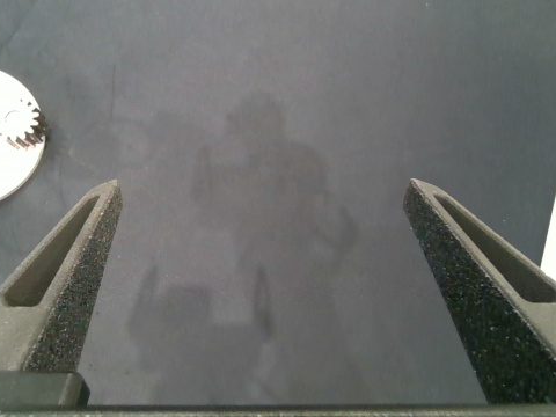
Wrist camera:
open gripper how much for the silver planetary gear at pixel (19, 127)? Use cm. I'd estimate 3.9 cm.
